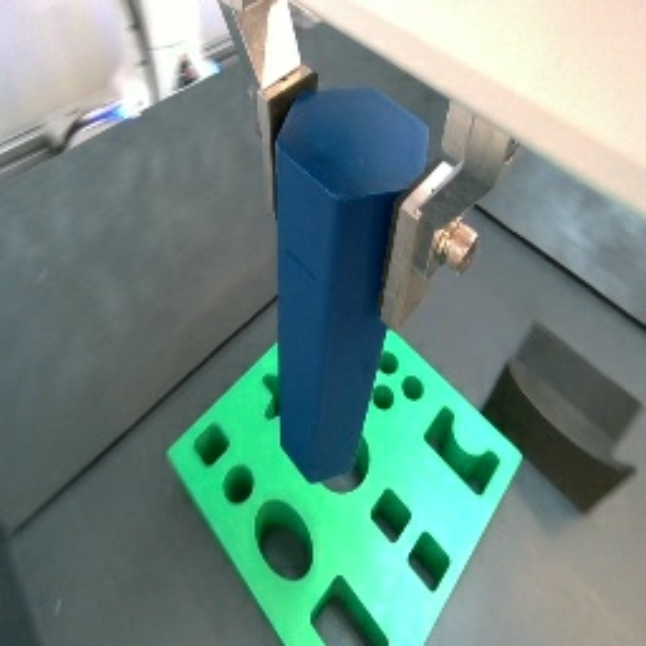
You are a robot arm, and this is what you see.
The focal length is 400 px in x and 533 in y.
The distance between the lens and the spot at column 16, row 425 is 346 millimeters.
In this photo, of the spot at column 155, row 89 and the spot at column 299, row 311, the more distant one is the spot at column 155, row 89.
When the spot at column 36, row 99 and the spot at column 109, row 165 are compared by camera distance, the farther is the spot at column 36, row 99.
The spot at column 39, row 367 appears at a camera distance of 353 millimeters.
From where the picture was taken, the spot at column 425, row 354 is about 467 millimeters away.
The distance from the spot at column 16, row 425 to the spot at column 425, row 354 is 414 millimeters.
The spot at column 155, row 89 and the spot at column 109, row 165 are 197 millimeters apart.
